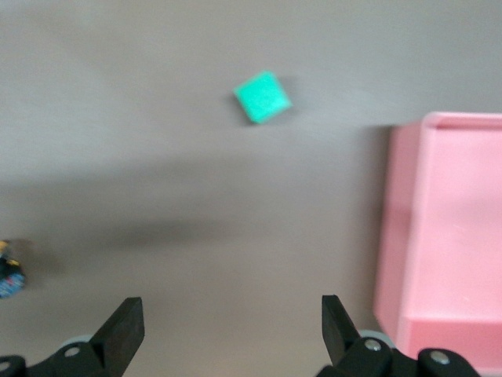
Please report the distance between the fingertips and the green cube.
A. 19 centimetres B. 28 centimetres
B
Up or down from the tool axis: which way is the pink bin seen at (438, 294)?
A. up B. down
B
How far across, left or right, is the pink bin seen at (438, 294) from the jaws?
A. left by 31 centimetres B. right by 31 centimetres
B
